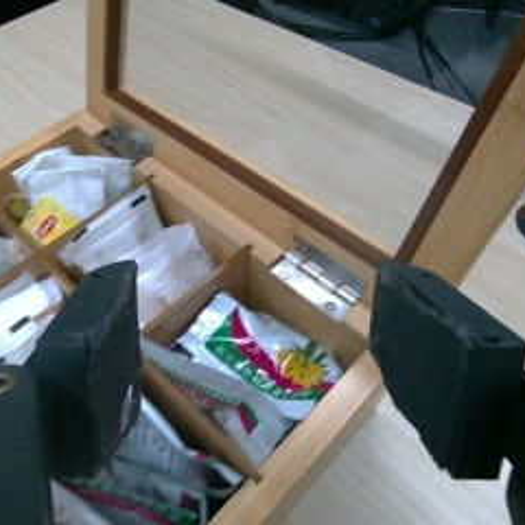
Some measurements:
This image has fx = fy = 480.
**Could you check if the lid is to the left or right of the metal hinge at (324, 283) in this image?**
right

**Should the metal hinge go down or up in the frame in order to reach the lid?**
up

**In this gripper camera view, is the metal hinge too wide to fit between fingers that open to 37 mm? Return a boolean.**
false

